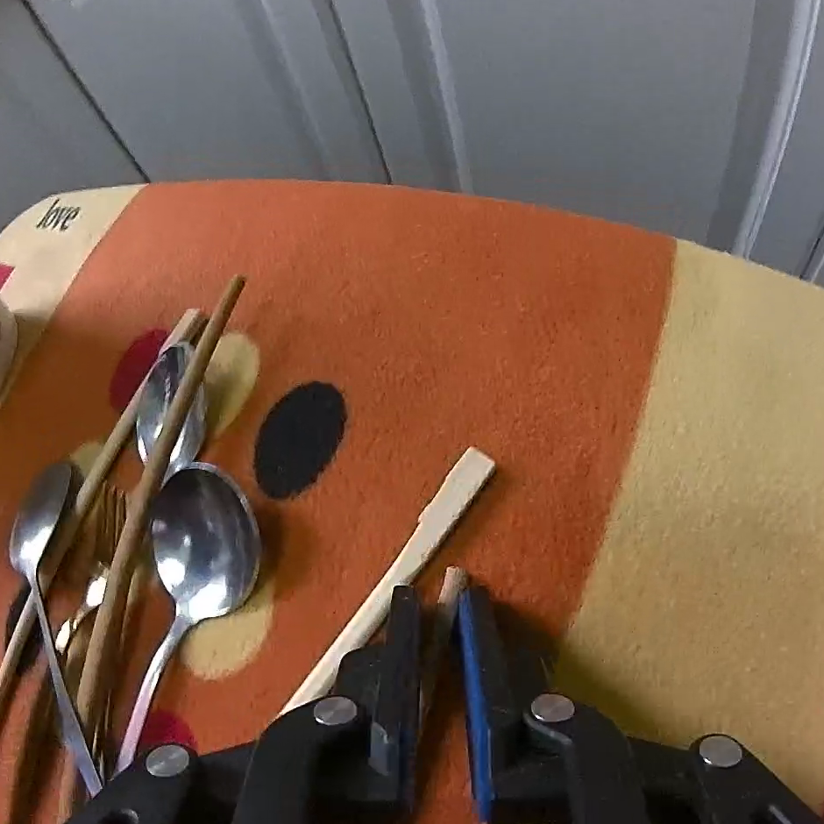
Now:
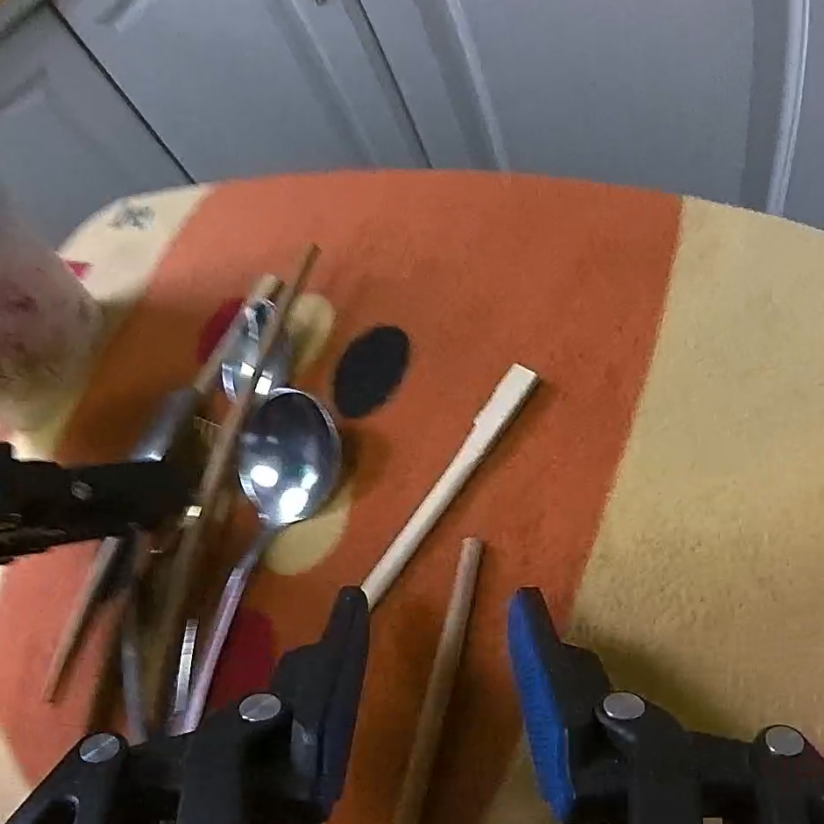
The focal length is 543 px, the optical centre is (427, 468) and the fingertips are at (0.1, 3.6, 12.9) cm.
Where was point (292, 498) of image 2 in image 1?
[206, 595]
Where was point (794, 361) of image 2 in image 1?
[792, 454]
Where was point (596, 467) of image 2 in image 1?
[560, 583]
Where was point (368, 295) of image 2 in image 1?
[300, 342]
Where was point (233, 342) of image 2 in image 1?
[146, 391]
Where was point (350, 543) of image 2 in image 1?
[276, 647]
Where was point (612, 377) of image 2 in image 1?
[583, 470]
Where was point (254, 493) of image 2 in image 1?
[164, 583]
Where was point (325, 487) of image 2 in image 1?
[243, 584]
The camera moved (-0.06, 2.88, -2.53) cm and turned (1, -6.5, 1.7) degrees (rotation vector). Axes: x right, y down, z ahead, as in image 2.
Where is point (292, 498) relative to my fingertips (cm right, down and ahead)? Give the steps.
Match in image 1: (206, 595)
Lens distortion: too large to triangulate
Depth ≈ 16.3 cm
Right of the camera = (x - centre x) * depth / focal length = (292 - 427) * 16.3 / 543 = -4.1 cm
Down from the camera = (y - centre y) * depth / focal length = (498 - 468) * 16.3 / 543 = 0.9 cm
From the fingertips = (right, down, depth) - fingertips = (-4.1, 0.9, 16.3) - (0.1, 3.6, 12.9) = (-4.2, -2.7, 3.4) cm
Is that point where the fingertips would close? no
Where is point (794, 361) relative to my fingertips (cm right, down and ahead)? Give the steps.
Match in image 1: (792, 454)
Lens distortion: too large to triangulate
Depth ≈ 13.9 cm
Right of the camera ≈ 11.5 cm
Down from the camera ≈ -3.3 cm
From the fingertips = (right, down, depth) - fingertips = (11.5, -3.3, 13.9) - (0.1, 3.6, 12.9) = (11.4, -6.9, 1.0) cm
Is that point where the fingertips would close? no
